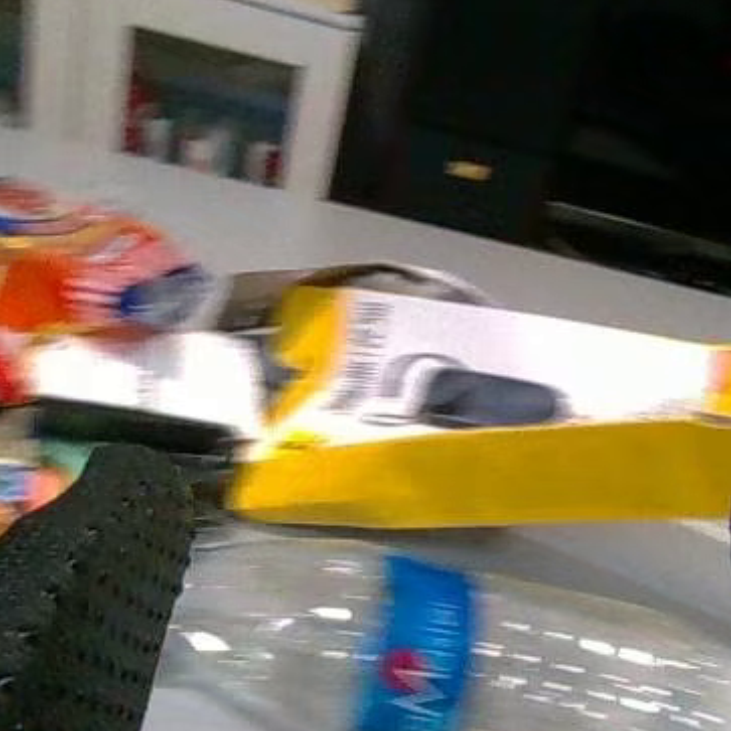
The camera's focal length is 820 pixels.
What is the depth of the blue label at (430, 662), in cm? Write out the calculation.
Physical size ≈ 2.2 cm
Edge pixels: (373, 651), (468, 670)
Apparent size = √((468 − 373)² + (670 − 651)²) = 97 px
Distance from the camera = focal length × physical size ÷ apparent size = 820 × 2.2 ÷ 97 = 18.6 cm
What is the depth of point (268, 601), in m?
0.225
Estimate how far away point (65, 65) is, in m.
1.049
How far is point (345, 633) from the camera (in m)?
0.200
